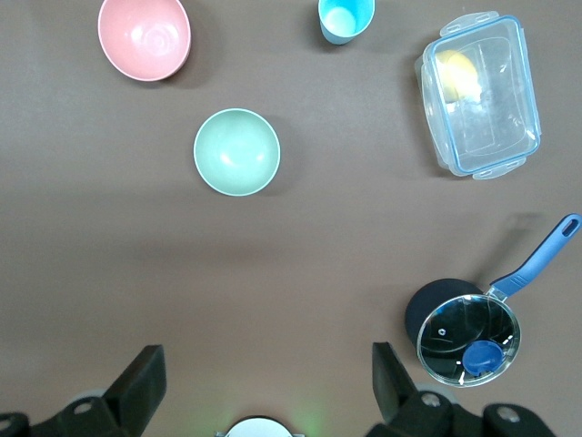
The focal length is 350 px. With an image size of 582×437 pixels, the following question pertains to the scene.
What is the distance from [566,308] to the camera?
2.143 feet

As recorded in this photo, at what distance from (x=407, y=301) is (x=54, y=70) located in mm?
729

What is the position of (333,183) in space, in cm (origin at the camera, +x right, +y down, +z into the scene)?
(6.9, -6.3, 60.9)

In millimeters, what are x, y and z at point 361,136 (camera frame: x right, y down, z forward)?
(115, -141, 591)

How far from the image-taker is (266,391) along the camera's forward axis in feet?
2.294

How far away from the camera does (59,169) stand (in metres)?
0.606

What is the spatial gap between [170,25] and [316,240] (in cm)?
42.4

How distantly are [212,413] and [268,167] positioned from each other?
51.4 centimetres

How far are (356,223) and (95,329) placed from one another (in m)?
0.535

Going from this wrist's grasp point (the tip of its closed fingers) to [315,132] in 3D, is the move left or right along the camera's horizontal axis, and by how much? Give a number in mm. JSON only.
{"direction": "right", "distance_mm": 47}

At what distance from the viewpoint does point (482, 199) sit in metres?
0.612

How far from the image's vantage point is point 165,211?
0.622m

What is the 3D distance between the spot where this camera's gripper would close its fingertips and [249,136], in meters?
0.474

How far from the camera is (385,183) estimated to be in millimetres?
608

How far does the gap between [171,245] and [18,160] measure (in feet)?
0.974

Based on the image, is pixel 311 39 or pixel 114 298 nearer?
pixel 311 39

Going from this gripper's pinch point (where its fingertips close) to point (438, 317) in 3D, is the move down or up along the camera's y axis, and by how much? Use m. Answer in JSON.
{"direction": "down", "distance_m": 0.101}

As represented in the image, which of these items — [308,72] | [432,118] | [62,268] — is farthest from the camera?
[62,268]

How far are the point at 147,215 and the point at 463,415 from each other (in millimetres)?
608

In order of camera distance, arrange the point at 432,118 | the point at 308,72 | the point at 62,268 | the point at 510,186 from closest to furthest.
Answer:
1. the point at 432,118
2. the point at 308,72
3. the point at 510,186
4. the point at 62,268

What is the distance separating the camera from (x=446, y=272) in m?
0.644

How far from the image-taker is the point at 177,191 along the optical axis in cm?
61.4

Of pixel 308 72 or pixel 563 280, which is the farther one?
pixel 563 280

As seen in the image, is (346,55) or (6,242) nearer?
(346,55)

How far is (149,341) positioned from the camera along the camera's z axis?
0.676 meters

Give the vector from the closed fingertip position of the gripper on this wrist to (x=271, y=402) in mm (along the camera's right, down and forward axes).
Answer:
(-33, 309, 541)

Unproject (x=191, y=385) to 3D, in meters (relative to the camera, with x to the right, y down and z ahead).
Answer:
(-0.203, 0.330, 0.697)
